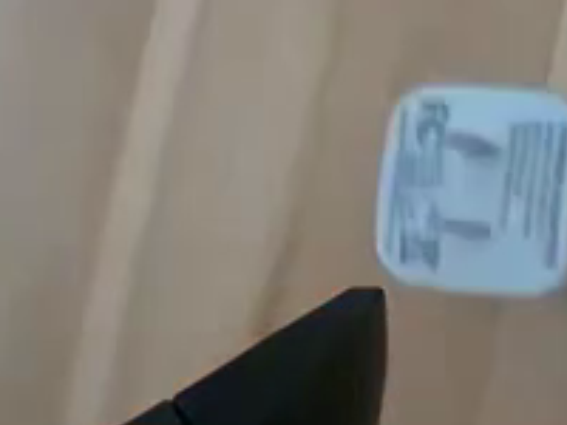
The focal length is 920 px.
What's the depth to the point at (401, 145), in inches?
5.7
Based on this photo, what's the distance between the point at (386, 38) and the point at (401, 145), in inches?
2.0
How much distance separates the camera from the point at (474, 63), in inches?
7.1
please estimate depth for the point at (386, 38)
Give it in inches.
7.4
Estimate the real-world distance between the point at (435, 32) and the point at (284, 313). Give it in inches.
2.6
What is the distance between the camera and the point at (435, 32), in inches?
7.3
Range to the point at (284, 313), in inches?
7.8
